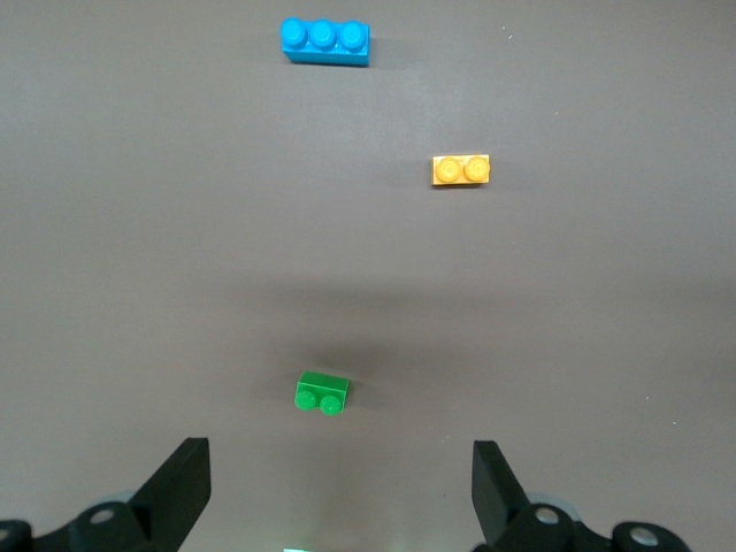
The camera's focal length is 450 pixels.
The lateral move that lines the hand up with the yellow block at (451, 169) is 9.7 centimetres to the right.
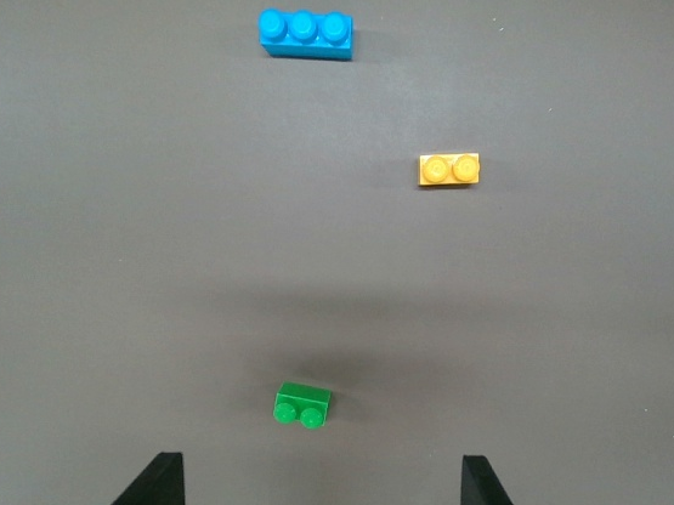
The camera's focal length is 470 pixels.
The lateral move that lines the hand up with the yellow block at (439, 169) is 9.7 centimetres to the right.
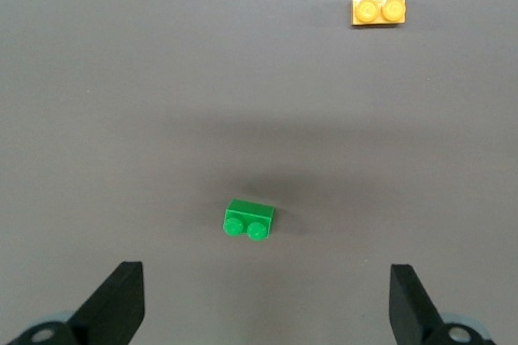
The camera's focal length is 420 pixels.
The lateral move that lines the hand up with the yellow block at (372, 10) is 10.0 centimetres to the right.
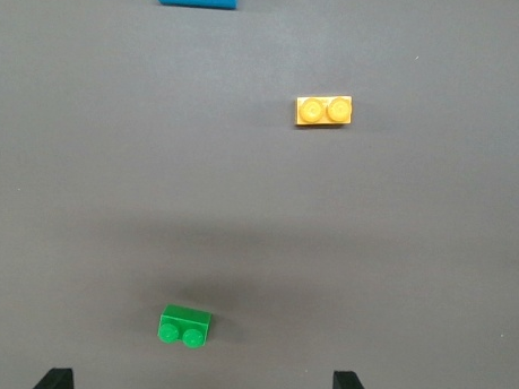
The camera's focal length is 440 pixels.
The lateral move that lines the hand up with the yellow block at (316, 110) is 10.4 centimetres to the right.
